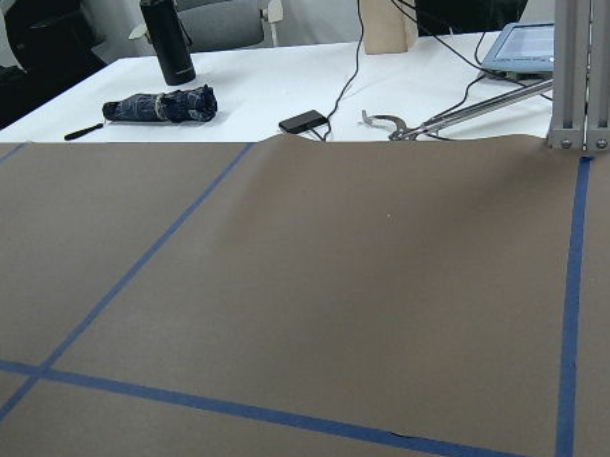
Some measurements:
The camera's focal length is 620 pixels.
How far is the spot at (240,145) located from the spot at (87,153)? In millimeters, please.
240 millimeters.
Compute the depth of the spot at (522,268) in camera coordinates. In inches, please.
19.3 inches.
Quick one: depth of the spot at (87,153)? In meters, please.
0.890 meters.
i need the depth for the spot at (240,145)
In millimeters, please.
803 millimeters.
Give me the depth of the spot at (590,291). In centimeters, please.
45.3 centimeters.
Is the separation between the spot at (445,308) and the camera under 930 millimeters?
Yes.
